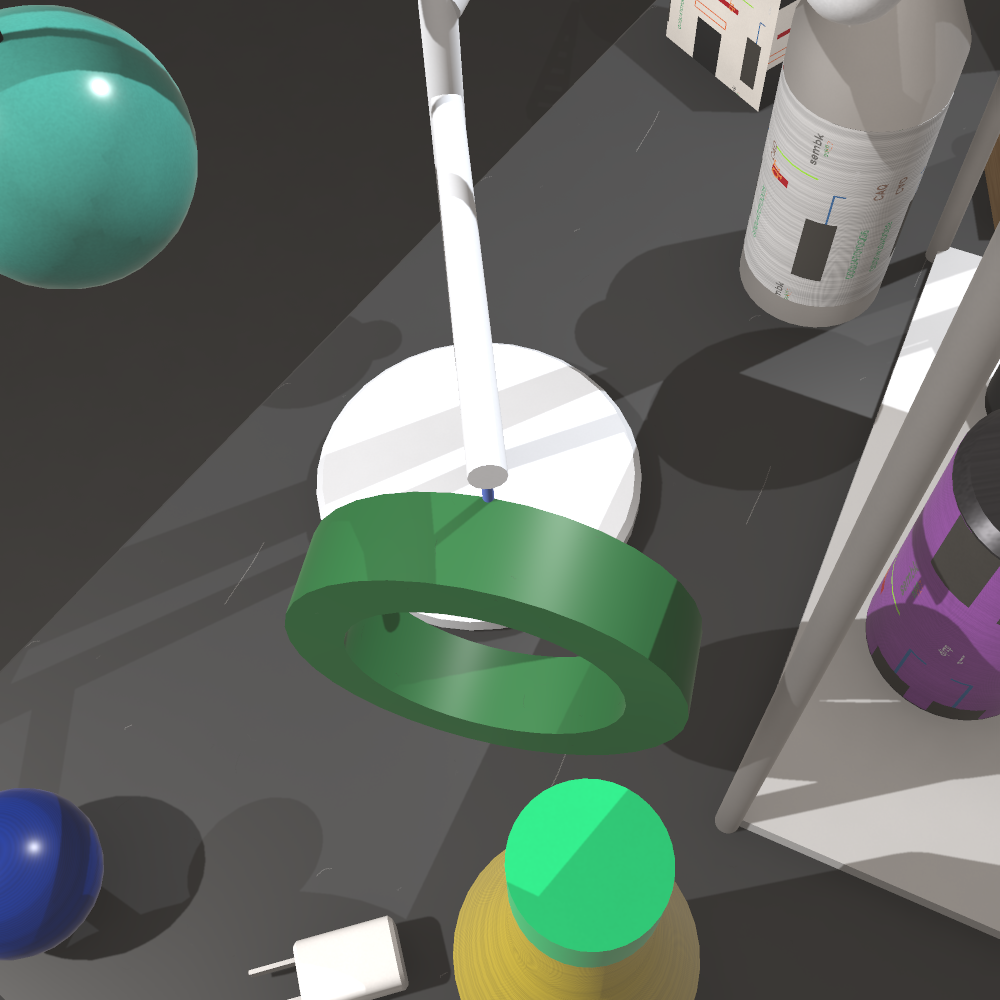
Compute the depth of the surface at [282, 157] in camera coordinates.
=> 171.5 centimeters
Compute the depth of the ball at [87, 150] in camera coordinates.
=> 26.7 centimeters
Compute the depth of the bottle at [579, 906] in camera coordinates.
=> 20.8 centimeters
Compute the depth of the plug at [347, 963] in camera coordinates.
=> 40.5 centimeters
Compute the depth of the surface at [795, 974] in camera coordinates.
=> 41.7 centimeters
